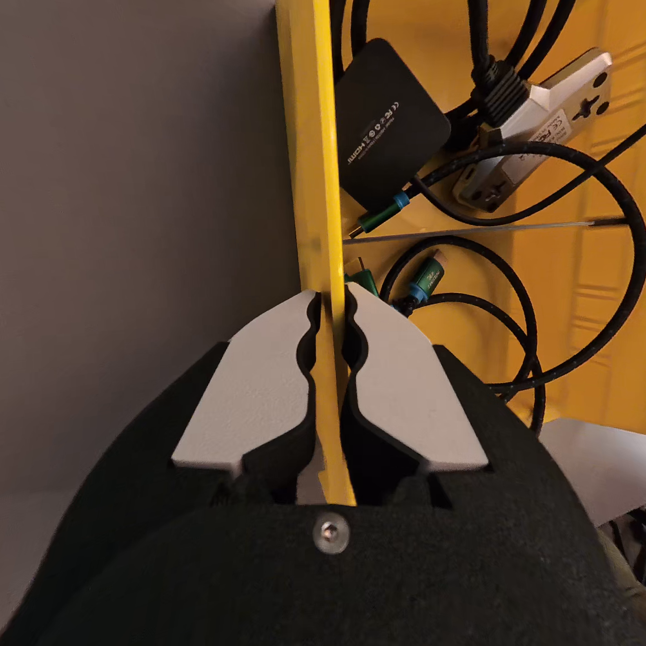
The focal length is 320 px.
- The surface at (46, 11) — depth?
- approximately 0.15 m
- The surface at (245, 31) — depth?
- approximately 0.17 m
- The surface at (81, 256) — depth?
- approximately 0.17 m
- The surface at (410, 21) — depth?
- approximately 0.18 m
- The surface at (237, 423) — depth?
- approximately 0.07 m
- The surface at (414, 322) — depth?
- approximately 0.24 m
